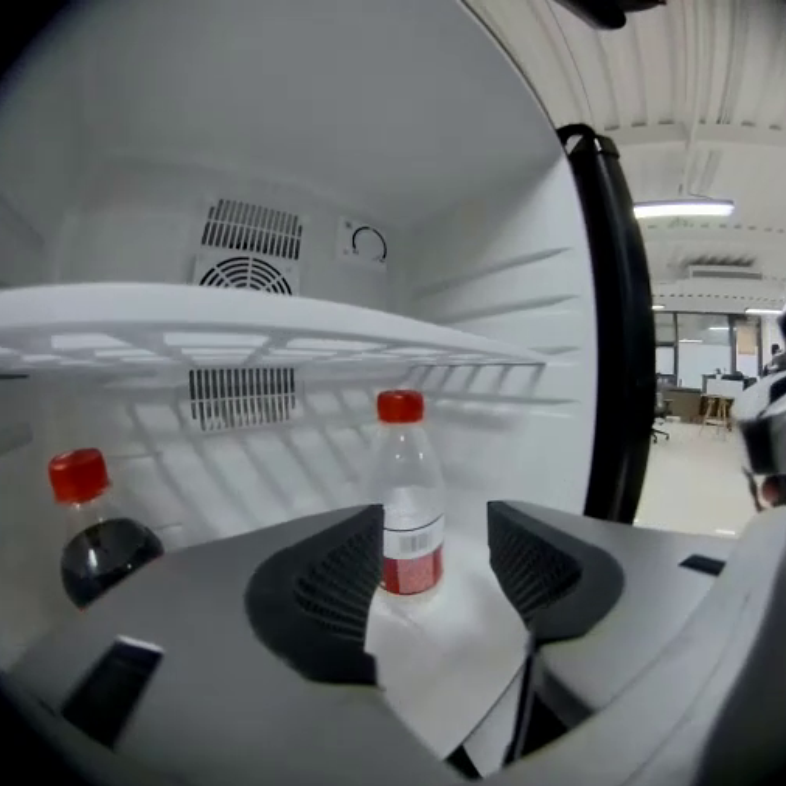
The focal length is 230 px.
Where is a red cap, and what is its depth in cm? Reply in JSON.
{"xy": [396, 404], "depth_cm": 14.8}
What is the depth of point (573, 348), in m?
0.160
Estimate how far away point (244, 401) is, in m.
0.163
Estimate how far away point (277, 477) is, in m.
0.182
